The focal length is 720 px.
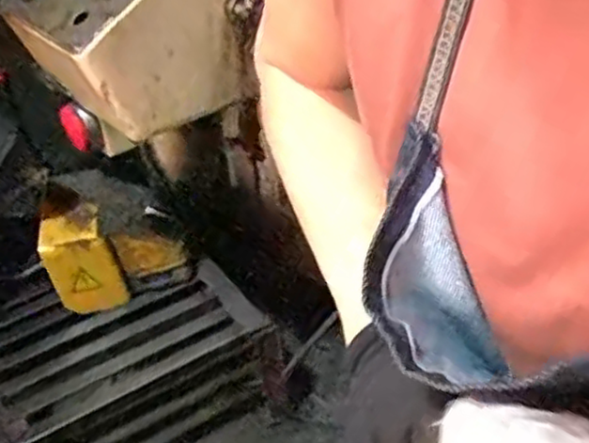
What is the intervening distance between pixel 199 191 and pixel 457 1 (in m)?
1.090

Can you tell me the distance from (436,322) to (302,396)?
1052mm

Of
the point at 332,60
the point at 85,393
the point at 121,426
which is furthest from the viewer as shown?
the point at 121,426

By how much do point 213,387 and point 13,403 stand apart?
0.345m

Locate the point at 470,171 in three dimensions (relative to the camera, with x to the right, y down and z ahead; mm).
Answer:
(66, -19, 271)

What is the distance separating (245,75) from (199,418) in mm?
645

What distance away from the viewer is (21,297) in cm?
131.3

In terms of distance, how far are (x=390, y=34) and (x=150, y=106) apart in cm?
59.8

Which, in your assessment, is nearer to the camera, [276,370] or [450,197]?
[450,197]

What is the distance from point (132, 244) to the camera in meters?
1.214

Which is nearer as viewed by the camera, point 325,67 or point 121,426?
point 325,67

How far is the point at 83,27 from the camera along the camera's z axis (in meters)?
0.799

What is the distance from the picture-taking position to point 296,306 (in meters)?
1.321

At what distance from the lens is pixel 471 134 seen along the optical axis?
10.49 inches

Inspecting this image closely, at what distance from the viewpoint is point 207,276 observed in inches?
49.55

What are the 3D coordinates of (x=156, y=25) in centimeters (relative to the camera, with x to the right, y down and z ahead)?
(-15.1, -21.3, 81.8)

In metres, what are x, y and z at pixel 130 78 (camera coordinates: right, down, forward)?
(-0.180, -0.155, 0.813)

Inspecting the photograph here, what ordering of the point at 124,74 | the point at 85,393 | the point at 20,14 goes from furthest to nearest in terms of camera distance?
1. the point at 85,393
2. the point at 20,14
3. the point at 124,74

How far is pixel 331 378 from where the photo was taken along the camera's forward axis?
4.404 ft

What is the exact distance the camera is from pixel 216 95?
0.898 metres

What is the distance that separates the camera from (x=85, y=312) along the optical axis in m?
1.176

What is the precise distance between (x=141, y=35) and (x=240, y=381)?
0.694 metres

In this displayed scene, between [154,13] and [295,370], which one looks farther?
[295,370]
